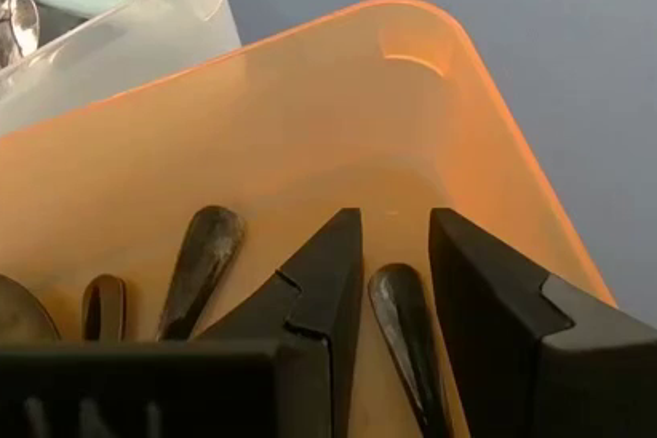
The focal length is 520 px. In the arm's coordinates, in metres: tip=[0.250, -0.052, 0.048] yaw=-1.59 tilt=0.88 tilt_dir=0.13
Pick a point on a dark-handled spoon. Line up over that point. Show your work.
Dark-handled spoon: at (394, 286)
Where the gripper would land: (423, 284)
Error right in the image ≈ -0.008 m
Error up in the image ≈ 0.000 m
Image right, in the arm's axes = (cos(yaw), sin(yaw)) = (cos(-1.59), sin(-1.59)) = (-0.019, -1.000)
Image up, in the arm's axes = (-sin(yaw), cos(yaw)) = (1.000, -0.019)
Move = error right × image right + error up × image up = -0.008 × (-0.019, -1.000) + 0.000 × (1.000, -0.019) = (0.000, 0.008) m
Goal = tip + move = (0.250, -0.052) + (0.000, 0.008) = (0.250, -0.044) m
Distance to move = √(0.000² + 0.008²) = 0.008 m
Lined up already (within 0.02 m)? 0.008 < 0.02, so yes
